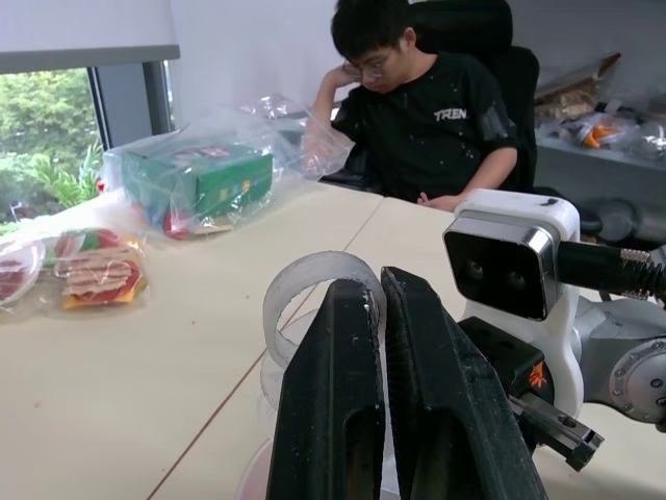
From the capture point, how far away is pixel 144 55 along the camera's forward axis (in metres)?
0.806

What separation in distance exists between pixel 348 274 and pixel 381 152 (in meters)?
1.014

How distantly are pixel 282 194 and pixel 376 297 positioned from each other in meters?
0.563

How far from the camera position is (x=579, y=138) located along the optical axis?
1337 mm

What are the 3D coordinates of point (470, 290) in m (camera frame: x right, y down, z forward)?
(0.059, 0.017, 0.178)

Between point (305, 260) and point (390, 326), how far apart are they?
2.9cm

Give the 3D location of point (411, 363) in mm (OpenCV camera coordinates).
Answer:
(12, 18, 65)

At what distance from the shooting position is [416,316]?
0.074 meters

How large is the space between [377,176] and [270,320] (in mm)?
978

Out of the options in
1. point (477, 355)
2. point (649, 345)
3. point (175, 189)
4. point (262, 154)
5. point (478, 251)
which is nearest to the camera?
point (477, 355)

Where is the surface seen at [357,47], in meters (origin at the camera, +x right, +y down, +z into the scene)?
(0.050, -0.455, 0.907)

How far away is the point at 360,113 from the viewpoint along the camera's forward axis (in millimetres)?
1075

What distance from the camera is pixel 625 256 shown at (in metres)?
0.136

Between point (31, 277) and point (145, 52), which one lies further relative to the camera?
point (145, 52)

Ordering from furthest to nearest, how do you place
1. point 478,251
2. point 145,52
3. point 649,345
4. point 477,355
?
point 145,52
point 649,345
point 478,251
point 477,355

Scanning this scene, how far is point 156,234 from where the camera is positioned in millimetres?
501

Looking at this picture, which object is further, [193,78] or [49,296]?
[193,78]

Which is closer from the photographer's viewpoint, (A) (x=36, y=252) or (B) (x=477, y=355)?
(B) (x=477, y=355)

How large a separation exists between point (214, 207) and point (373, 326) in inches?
18.63

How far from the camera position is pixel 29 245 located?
389mm

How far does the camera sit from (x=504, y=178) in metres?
1.009

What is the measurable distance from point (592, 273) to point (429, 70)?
0.989 meters

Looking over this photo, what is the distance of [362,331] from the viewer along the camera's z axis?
0.071m
